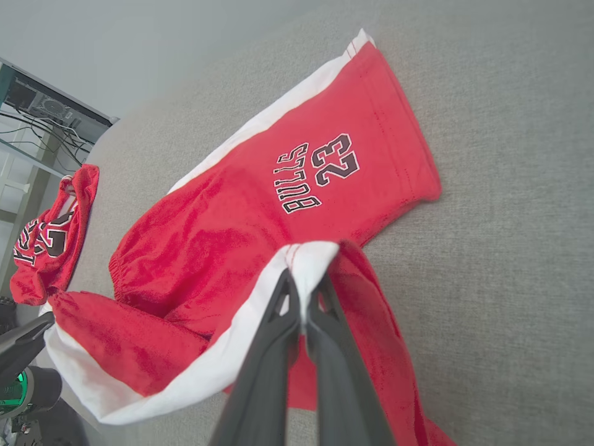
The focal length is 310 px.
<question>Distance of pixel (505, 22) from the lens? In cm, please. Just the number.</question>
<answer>21</answer>
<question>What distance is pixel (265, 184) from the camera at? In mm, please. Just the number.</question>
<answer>252</answer>
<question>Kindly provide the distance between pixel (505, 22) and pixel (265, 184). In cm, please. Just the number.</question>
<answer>21</answer>
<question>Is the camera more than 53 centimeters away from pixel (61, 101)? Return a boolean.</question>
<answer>True</answer>
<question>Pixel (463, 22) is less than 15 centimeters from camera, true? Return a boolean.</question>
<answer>False</answer>
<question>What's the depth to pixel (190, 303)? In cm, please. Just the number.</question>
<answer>25</answer>
